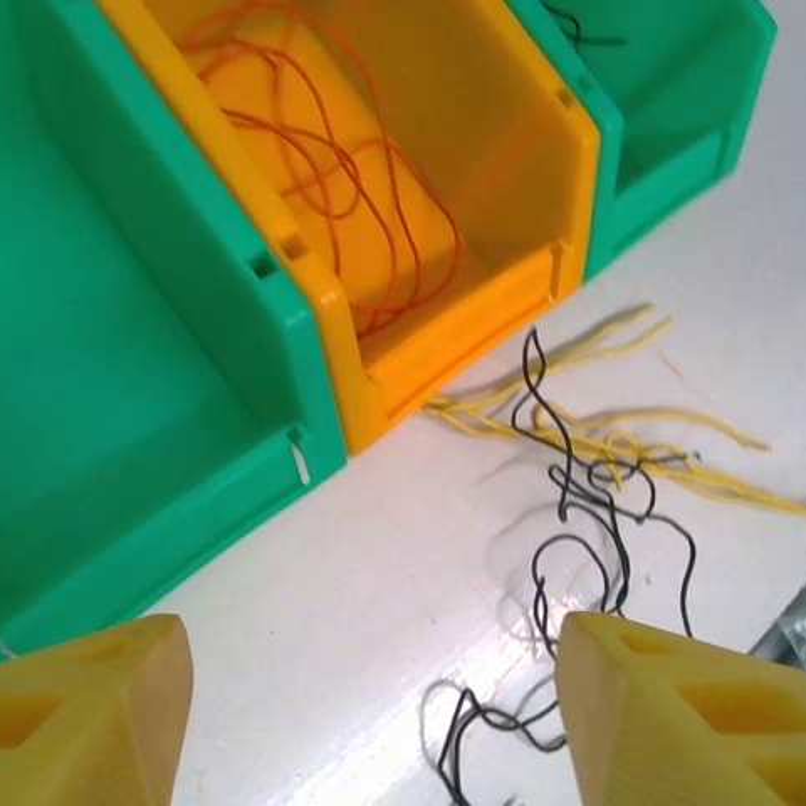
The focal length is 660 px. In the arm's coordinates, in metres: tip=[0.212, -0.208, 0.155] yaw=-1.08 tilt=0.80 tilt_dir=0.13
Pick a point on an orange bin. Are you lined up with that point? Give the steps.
Orange bin: pixel (489, 163)
Going straight down, the gripper lands at: (230, 620)
Offset right in the picture ≈ 0.082 m
Offset up in the picture ≈ 0.162 m
Picture right, in the arm's axes = (cos(yaw), sin(yaw)) = (cos(-1.08), sin(-1.08)) = (0.471, -0.882)
Picture up, in the arm's axes = (-sin(yaw), cos(yaw)) = (0.882, 0.471)
Move = offset right × picture right + offset up × picture up = 0.082 × (0.471, -0.882) + 0.162 × (0.882, 0.471) = (0.182, 0.004) m
Goal = tip + move = (0.212, -0.208) + (0.182, 0.004) = (0.394, -0.204) m
Distance to move = √(0.182² + 0.004²) = 0.182 m
Lined up (within 0.02 m)? 0.182 ≥ 0.02, so no
